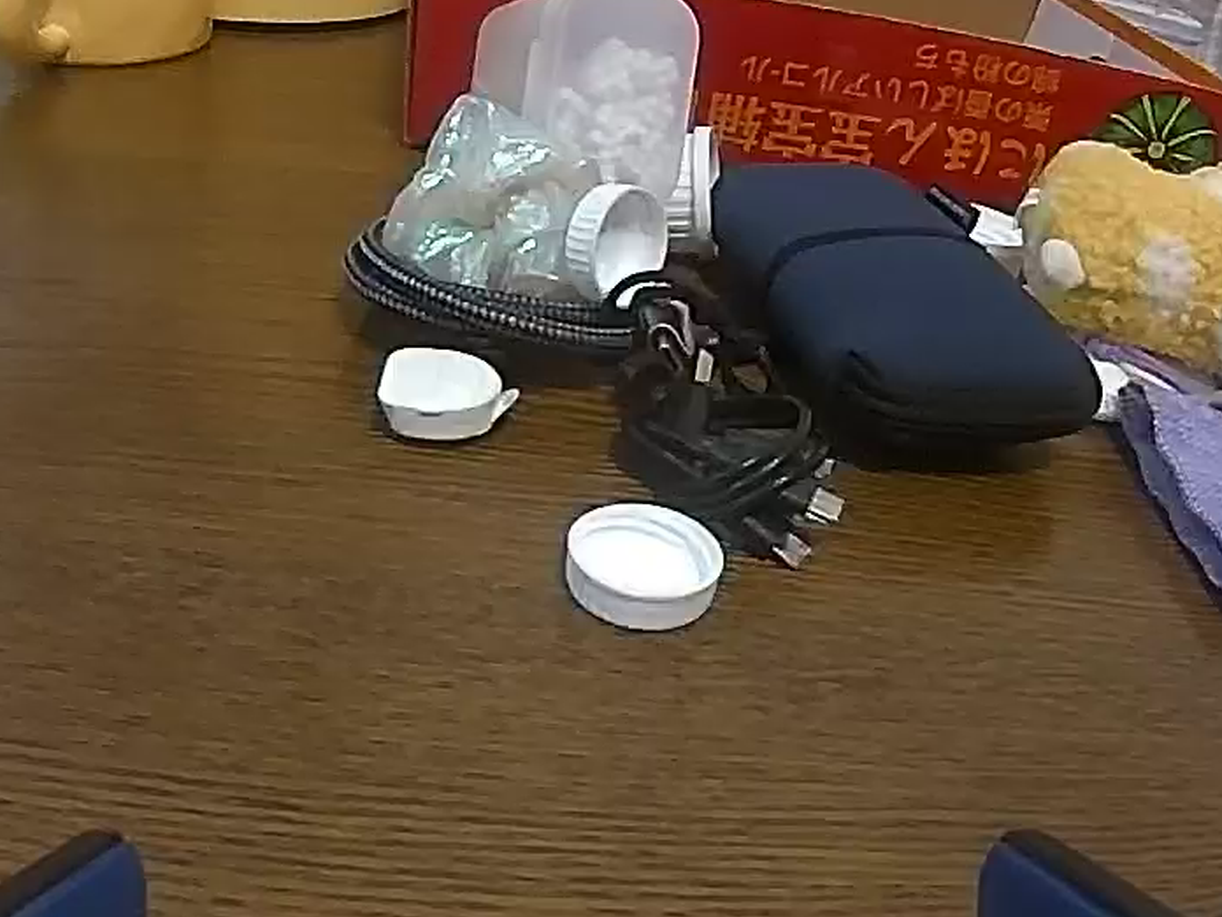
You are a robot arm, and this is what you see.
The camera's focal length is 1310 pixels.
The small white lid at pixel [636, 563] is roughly 3 centimeters across.
